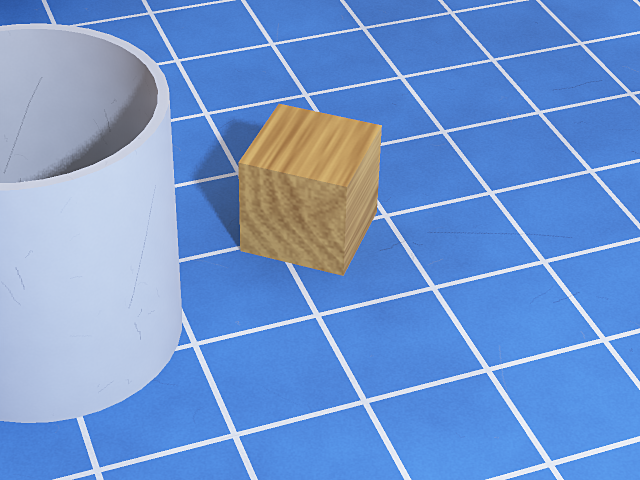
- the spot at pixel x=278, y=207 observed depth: 0.430 m.
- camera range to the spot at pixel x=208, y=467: 0.374 m.
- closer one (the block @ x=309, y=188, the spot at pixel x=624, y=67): The block @ x=309, y=188.
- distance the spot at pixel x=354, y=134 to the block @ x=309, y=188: 0.028 m.
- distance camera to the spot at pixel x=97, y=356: 0.378 m.
